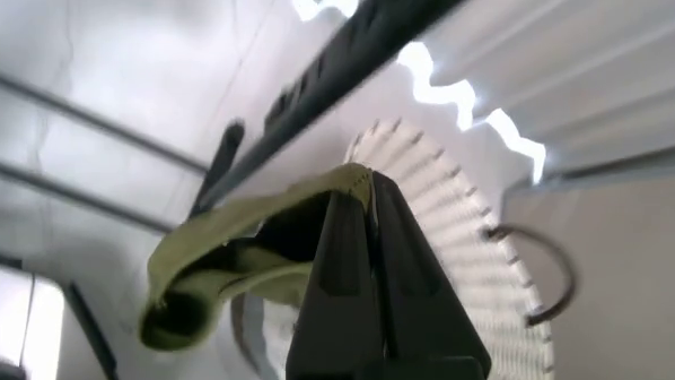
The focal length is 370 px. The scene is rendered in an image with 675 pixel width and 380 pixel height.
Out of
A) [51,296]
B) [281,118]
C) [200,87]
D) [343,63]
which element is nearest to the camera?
[343,63]

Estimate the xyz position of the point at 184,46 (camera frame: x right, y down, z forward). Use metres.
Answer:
(-0.340, -0.316, 0.801)

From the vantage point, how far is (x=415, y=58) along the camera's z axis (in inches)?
43.05

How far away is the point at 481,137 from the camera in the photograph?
1.209m

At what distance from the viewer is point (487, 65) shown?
1016 mm

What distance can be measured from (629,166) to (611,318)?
0.440 meters

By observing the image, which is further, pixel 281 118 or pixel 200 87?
pixel 200 87

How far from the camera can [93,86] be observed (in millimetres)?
703

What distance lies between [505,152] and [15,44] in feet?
4.303

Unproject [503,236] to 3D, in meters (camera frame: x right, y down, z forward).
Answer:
(0.223, 0.063, 0.493)

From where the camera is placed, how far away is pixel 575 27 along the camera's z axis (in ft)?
2.740

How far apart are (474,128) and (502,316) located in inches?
31.50

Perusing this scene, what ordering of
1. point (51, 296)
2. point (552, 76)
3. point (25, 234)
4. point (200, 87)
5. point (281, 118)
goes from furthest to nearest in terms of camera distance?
point (552, 76), point (200, 87), point (25, 234), point (51, 296), point (281, 118)

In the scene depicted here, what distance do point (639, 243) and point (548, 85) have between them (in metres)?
0.456

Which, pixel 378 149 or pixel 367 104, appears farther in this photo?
pixel 367 104

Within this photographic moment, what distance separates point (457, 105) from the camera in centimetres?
117.2

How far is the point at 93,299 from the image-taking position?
2.115 feet

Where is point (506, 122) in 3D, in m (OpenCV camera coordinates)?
(0.555, -0.222, 1.211)

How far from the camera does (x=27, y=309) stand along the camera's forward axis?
40.7 cm

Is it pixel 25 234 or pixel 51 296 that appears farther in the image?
pixel 25 234

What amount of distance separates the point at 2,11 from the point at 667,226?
57.24 inches

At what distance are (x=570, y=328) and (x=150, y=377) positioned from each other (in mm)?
960

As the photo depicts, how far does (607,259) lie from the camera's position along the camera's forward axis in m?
0.913
